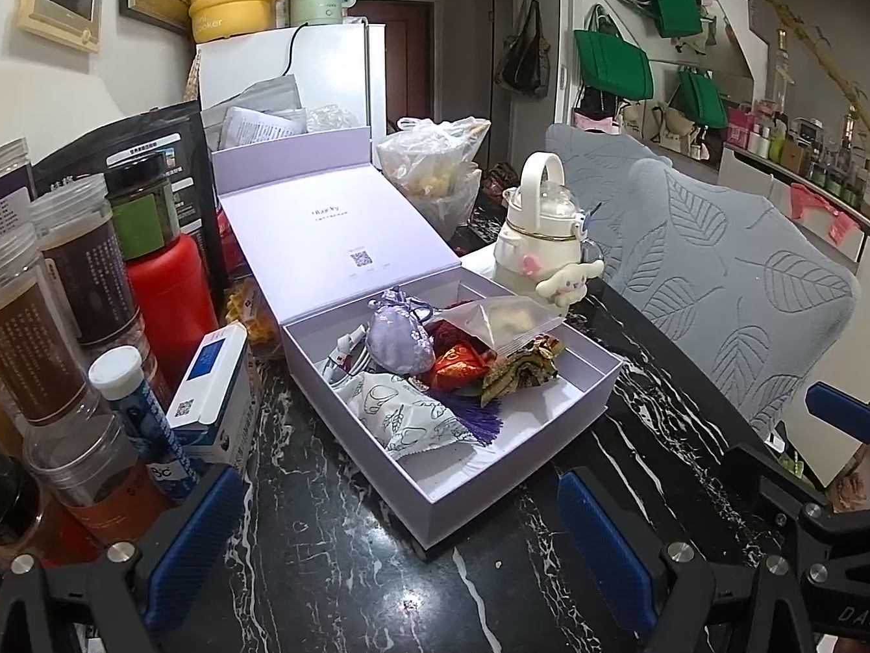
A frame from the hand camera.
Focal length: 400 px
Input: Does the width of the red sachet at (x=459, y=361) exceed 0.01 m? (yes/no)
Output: Yes
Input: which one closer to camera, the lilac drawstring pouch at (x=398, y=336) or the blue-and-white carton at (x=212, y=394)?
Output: The blue-and-white carton
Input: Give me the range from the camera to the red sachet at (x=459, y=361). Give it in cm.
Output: 33.6 cm
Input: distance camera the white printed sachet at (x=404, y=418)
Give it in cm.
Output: 26.7 cm
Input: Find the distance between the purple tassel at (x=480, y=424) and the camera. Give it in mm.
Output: 321 mm
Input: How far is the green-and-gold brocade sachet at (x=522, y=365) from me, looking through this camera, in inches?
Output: 12.9 in
